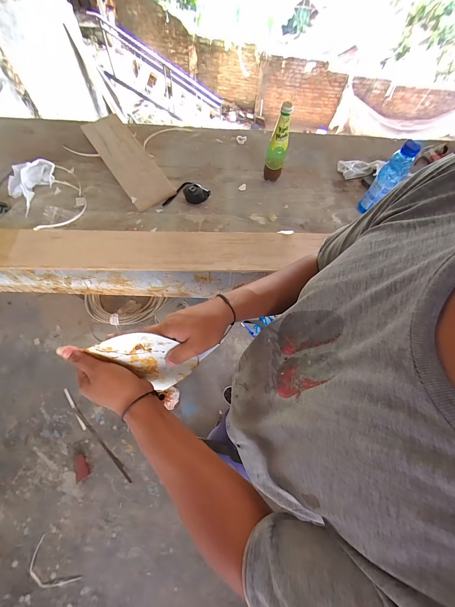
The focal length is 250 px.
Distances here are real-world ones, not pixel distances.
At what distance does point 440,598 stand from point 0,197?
112.7 centimetres

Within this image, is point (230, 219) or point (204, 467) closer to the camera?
point (204, 467)

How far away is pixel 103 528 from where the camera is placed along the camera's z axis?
1100 millimetres

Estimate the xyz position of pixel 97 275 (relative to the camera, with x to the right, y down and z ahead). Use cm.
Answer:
(-37.6, -8.1, 73.0)

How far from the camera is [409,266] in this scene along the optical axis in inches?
8.01

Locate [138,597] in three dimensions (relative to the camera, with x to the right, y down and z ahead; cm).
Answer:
(-35.6, 117.8, 101.7)

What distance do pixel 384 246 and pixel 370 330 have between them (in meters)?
0.088

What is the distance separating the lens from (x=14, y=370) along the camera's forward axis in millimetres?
1351

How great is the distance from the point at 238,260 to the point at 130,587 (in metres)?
1.376

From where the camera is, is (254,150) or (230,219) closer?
(230,219)

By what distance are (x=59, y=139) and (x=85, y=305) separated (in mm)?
895

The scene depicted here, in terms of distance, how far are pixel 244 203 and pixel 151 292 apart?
414 millimetres

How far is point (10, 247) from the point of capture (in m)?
0.694

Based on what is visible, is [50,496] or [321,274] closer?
[321,274]

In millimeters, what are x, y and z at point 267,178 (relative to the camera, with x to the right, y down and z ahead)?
(134, -412, 839)

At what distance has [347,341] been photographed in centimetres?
23.0

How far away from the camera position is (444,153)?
909 mm

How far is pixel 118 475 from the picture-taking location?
118.1 centimetres

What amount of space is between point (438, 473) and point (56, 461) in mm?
1537

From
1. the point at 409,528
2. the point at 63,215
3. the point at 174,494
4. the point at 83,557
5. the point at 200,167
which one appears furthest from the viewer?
the point at 83,557

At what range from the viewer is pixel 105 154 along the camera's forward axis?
0.841 meters

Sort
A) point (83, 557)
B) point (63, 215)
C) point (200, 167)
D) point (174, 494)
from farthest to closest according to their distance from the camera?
point (83, 557), point (200, 167), point (63, 215), point (174, 494)

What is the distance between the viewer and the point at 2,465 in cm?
117.8
